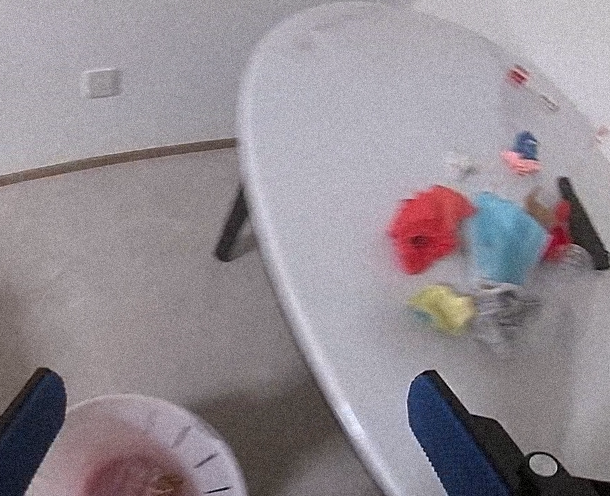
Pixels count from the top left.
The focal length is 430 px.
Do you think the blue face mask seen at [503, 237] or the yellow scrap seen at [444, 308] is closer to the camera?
The yellow scrap
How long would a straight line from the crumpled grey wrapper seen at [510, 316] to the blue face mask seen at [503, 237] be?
86 millimeters
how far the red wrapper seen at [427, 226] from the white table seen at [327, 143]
149 millimeters
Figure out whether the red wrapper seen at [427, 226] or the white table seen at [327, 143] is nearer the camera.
The red wrapper
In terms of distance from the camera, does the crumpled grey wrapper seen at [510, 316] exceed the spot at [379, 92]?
No
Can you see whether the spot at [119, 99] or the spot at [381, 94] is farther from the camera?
The spot at [119, 99]
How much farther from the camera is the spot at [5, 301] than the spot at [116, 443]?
397 millimeters
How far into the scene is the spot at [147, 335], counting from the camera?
1007 millimeters
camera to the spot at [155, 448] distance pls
534 millimeters
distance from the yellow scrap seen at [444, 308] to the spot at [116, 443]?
474 millimeters
